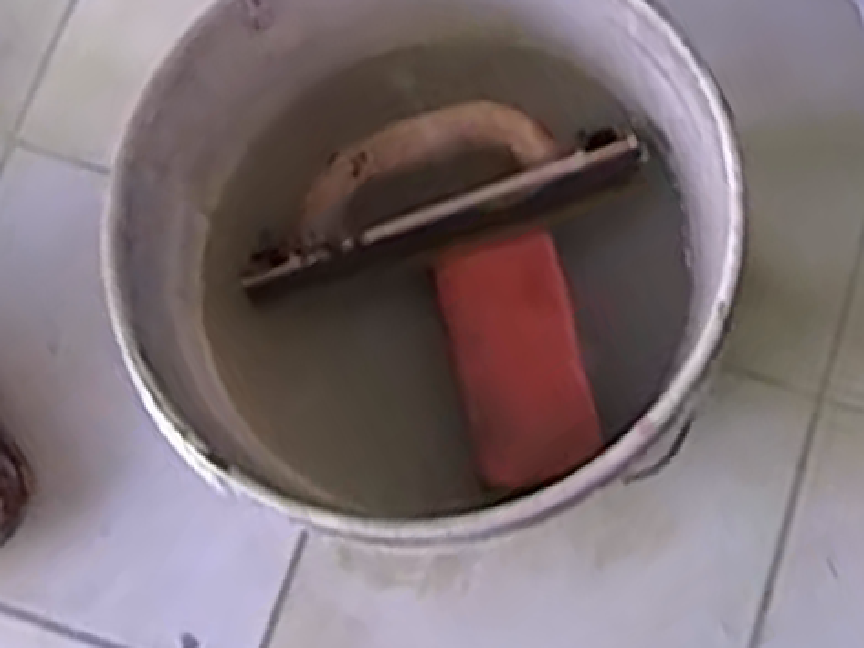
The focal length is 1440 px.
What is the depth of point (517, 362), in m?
0.751
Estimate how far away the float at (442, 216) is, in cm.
80.5
